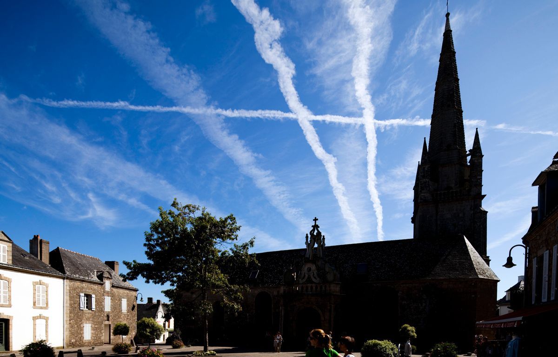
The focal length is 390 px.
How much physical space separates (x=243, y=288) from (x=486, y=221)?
2066 centimetres

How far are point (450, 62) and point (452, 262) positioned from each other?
20720mm

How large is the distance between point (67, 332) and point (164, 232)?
14551 mm

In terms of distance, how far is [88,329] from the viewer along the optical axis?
107 ft

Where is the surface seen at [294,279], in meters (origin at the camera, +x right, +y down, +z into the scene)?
(1.17, 7.60, 29.64)

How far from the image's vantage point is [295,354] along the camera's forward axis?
2302 cm

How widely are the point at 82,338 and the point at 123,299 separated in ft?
23.3

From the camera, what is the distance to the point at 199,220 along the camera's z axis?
2347 cm

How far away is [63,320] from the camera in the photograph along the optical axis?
29.8 metres

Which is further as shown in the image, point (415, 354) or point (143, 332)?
point (143, 332)

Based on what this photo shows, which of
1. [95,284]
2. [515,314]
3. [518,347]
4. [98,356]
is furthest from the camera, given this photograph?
[95,284]

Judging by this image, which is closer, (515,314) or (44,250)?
(515,314)

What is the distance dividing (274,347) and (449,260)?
13488 mm

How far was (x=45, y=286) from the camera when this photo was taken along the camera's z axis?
2853cm

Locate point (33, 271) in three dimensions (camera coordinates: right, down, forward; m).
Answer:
(-16.99, 6.43, 27.34)

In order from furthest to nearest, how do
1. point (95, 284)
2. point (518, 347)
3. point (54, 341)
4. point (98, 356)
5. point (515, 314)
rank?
point (95, 284) → point (54, 341) → point (98, 356) → point (515, 314) → point (518, 347)

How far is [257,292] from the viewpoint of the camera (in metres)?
33.0

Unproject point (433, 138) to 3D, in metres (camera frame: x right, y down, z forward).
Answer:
(14.74, -3.83, 37.62)

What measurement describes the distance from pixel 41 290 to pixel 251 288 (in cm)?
1564

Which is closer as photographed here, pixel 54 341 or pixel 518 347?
pixel 518 347

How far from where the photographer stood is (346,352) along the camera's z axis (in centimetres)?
592

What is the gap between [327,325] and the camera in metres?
27.3

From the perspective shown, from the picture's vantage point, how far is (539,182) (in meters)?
15.4
